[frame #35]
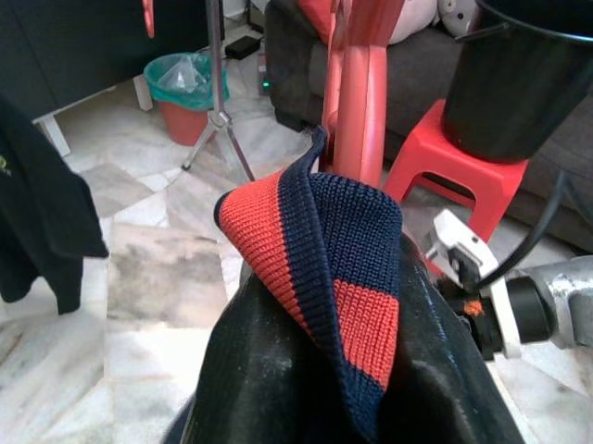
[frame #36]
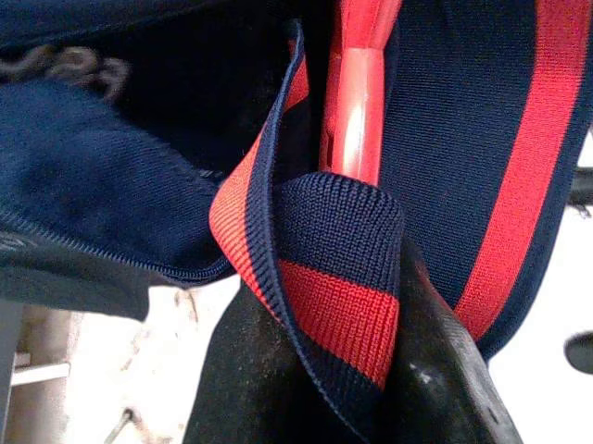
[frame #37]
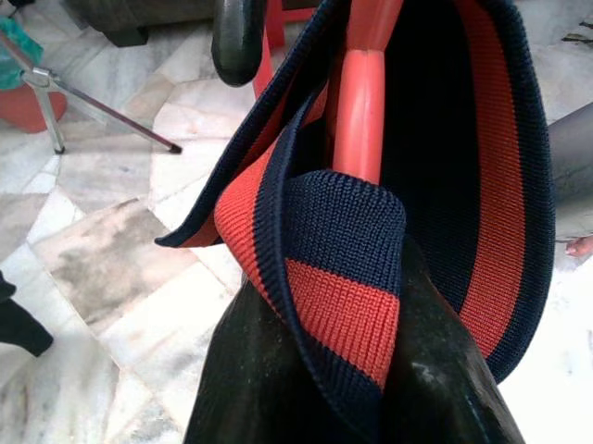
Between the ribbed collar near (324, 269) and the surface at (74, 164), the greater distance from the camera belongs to the surface at (74, 164).
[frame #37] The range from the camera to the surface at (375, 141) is 7.5 cm.
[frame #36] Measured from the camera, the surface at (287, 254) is 6.2 cm away.
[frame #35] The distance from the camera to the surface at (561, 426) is 88.5 cm.
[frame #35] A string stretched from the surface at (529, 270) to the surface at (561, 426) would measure 87.4 cm.
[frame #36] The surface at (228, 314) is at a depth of 6.5 cm.
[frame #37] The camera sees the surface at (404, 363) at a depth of 5.3 cm.
